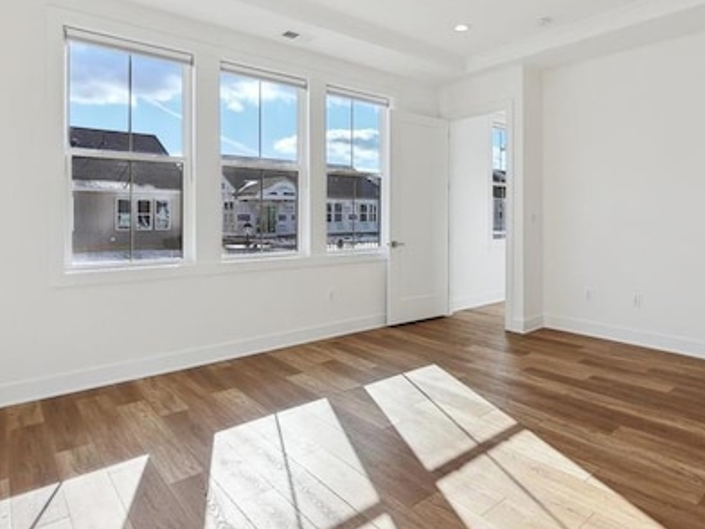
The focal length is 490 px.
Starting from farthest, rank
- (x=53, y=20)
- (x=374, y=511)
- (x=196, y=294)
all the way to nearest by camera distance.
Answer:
(x=196, y=294) > (x=53, y=20) > (x=374, y=511)

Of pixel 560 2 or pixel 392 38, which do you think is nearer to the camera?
pixel 560 2

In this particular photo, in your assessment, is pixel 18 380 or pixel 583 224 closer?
pixel 18 380

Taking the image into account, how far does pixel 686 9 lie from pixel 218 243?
13.6ft

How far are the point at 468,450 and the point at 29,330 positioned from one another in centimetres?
292

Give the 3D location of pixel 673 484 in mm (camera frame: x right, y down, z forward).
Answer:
(1477, 1010, 2123)

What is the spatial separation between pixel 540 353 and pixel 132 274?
335cm

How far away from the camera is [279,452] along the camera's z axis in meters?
2.72

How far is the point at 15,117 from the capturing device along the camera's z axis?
3.46 meters

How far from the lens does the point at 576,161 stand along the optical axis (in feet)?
15.3

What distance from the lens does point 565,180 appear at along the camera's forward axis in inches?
188

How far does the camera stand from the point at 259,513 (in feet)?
7.25

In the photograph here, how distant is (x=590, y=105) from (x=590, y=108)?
4cm

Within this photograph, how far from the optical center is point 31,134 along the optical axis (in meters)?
3.51

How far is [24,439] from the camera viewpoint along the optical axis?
3.05 meters

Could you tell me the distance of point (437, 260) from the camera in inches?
227

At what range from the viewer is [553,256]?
16.3ft

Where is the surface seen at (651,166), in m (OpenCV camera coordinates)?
(2.75, -0.89, 4.04)

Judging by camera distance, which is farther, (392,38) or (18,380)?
(392,38)

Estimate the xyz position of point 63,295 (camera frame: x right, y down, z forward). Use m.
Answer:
(-1.91, 0.19, 3.72)

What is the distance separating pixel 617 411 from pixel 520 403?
0.60m

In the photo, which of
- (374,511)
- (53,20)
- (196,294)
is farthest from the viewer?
(196,294)

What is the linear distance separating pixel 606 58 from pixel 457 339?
3123mm
